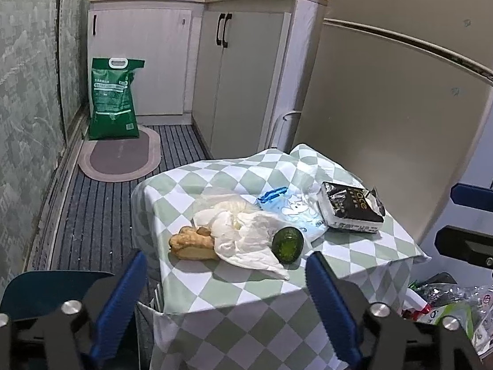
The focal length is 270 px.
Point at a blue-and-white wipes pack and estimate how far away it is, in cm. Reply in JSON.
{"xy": [298, 208], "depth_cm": 29.5}
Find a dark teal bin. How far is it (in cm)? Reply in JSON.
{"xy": [33, 294], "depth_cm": 34.4}
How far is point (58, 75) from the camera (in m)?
0.78
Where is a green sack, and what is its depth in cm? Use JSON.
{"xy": [112, 74], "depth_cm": 119.8}
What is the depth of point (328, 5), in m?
0.47
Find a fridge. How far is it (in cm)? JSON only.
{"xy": [419, 96], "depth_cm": 30.9}
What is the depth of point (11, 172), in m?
0.47
